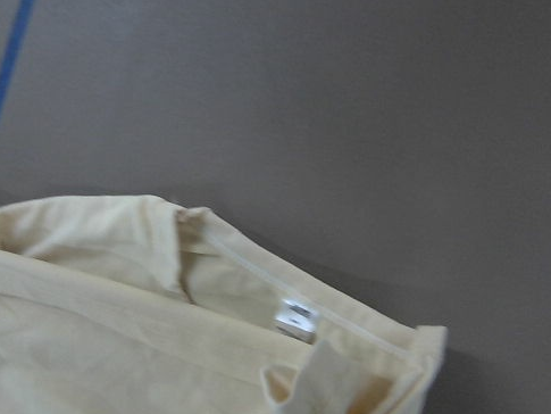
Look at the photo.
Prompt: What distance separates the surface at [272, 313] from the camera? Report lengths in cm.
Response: Approximately 27.2 cm.

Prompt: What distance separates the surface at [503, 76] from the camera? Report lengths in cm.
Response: Approximately 27.4 cm.

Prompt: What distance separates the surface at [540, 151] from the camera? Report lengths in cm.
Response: Approximately 27.1 cm.

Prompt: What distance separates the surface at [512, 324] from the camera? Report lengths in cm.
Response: Approximately 27.1 cm.

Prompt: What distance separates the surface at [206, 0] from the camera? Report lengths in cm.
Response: Approximately 30.5 cm.

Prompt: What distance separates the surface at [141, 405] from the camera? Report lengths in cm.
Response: Approximately 27.0 cm.

